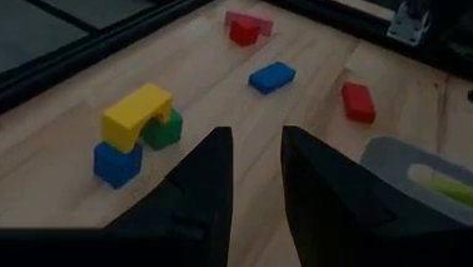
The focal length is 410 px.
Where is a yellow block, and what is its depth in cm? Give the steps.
Location: (145, 104)
Edges: (105, 141), (166, 91)
Size in pixels = √((166 - 105)² + (141 - 91)²) = 79 px
Real size ≈ 6.8 cm
Distance = focal length × real size / size in pixels = 410 × 6.8 / 79 = 35.3 cm
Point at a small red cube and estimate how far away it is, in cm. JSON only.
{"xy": [359, 105], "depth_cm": 48.2}
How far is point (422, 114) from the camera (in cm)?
52.0
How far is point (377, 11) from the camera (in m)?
0.767
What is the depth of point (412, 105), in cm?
53.3
